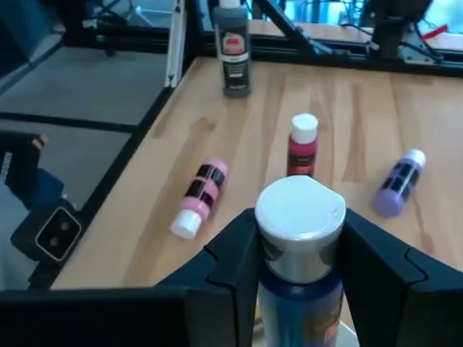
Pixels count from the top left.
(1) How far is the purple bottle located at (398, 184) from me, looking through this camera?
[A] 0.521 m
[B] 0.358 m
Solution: B
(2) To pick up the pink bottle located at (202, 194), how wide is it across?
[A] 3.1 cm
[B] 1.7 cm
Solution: A
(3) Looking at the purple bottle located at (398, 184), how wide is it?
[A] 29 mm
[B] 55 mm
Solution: A
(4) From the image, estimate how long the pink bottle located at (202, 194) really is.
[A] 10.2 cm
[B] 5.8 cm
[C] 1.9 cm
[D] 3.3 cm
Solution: A
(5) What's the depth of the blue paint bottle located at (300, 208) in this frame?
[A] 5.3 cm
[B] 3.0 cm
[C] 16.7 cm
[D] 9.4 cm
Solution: D
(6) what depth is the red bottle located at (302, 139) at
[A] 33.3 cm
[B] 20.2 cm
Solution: A
